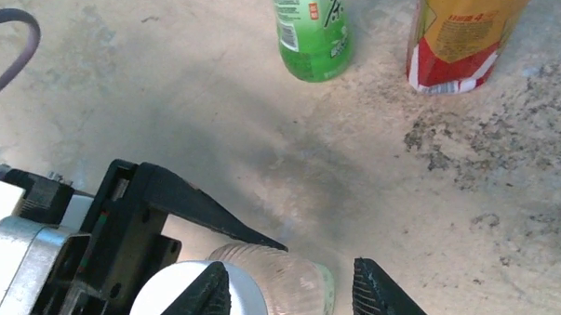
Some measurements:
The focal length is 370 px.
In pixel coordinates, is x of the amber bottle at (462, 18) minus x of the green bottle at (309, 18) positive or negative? positive
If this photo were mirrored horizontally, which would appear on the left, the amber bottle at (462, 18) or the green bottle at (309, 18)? the amber bottle
